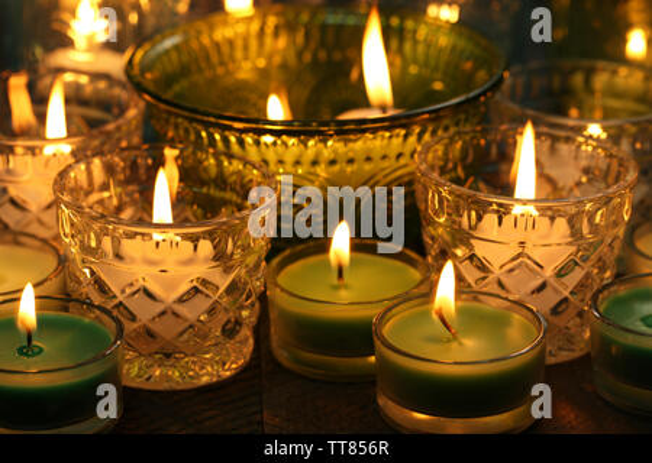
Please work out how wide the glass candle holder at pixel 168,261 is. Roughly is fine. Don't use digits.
two inches

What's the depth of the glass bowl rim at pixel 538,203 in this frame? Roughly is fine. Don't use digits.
sixteen inches

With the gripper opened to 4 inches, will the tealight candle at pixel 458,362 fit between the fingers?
yes

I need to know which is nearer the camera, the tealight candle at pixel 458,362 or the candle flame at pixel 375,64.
the tealight candle

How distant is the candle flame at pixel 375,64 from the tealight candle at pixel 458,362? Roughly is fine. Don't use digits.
four inches

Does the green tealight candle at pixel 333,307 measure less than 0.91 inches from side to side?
no

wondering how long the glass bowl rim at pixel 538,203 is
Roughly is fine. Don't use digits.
two inches

